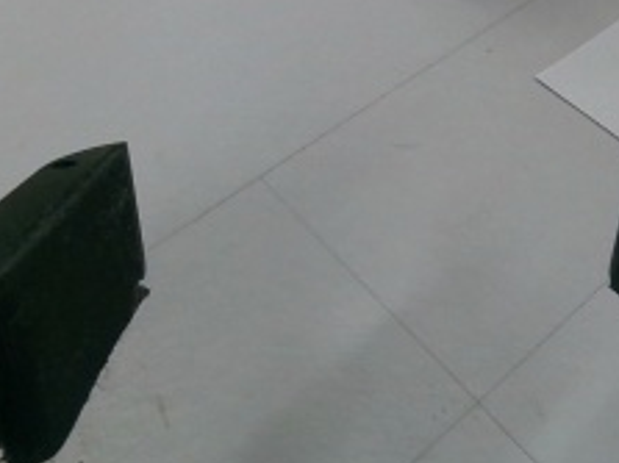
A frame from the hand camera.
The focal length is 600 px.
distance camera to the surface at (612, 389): 14.5 cm
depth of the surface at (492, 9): 22.2 cm
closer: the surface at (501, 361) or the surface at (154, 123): the surface at (501, 361)
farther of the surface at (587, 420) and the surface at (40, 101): the surface at (40, 101)
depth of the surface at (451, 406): 14.6 cm
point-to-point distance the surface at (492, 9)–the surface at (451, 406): 15.1 cm
